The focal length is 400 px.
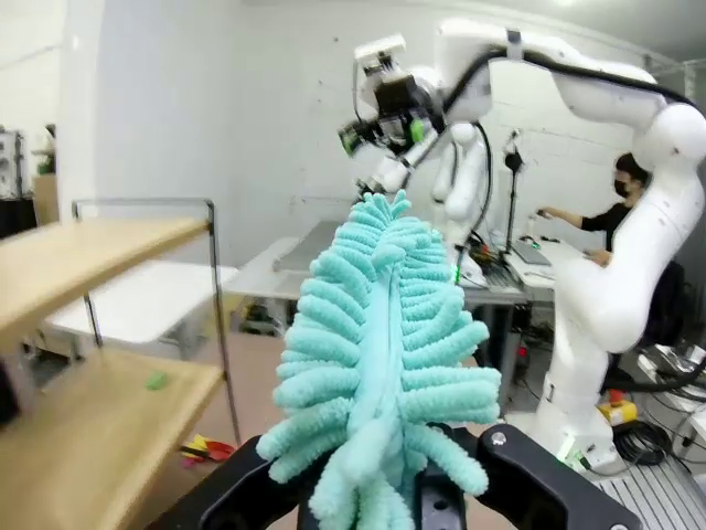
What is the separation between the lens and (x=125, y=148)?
1700mm

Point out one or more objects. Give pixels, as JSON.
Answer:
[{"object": "duster", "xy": [382, 341]}]

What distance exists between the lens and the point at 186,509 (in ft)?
0.26

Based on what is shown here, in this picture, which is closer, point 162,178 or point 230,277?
point 230,277

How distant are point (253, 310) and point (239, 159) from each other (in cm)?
140.4

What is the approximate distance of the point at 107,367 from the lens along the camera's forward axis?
0.43 metres

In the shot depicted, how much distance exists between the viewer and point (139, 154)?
6.035ft

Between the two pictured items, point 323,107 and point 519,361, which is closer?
point 519,361

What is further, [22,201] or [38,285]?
[22,201]

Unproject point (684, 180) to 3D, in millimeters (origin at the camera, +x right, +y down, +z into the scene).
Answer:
(554, -152, 493)

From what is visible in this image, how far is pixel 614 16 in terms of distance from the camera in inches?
86.29

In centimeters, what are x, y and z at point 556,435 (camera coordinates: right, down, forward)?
(38.5, 31.4, 65.2)

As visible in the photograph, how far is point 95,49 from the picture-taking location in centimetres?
130.1

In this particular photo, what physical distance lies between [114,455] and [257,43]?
335.2cm

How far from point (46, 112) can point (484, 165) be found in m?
3.47

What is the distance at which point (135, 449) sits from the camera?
305mm

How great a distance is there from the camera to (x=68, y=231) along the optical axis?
12.91 inches

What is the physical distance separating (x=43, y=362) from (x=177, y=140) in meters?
1.62
